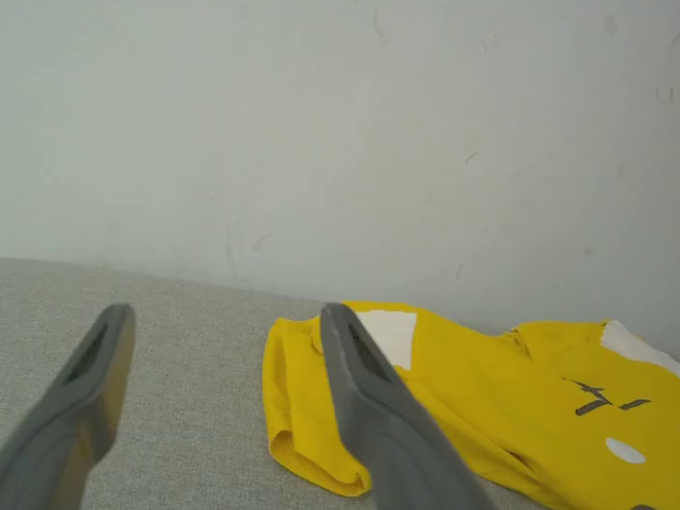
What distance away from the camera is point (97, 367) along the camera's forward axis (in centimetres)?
7.8

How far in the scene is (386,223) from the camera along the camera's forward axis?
538mm

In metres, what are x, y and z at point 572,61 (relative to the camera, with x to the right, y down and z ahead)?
(0.206, -0.174, 0.470)

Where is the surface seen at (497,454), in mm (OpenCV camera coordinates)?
(80, 104, 269)

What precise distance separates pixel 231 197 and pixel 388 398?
0.46 m

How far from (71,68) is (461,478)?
1.685ft

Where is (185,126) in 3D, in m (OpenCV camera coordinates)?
(-0.158, -0.133, 0.474)

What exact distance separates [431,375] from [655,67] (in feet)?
1.22

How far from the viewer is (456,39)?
454 millimetres

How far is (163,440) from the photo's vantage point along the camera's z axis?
0.25m

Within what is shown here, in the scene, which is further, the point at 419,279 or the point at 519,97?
the point at 419,279

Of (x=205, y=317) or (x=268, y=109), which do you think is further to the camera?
(x=268, y=109)

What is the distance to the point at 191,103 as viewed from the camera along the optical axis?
464 millimetres

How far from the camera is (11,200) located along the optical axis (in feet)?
1.63

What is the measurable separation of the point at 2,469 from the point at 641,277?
0.64m

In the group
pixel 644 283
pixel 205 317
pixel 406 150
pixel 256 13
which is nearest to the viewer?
pixel 205 317

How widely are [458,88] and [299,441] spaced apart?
0.36 meters

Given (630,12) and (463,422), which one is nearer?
(463,422)

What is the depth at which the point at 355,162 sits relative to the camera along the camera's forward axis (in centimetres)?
50.4

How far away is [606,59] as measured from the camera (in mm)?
470

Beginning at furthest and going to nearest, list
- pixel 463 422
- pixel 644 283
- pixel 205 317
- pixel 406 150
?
pixel 644 283, pixel 406 150, pixel 205 317, pixel 463 422

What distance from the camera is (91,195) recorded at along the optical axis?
50.2cm

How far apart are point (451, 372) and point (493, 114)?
284 millimetres
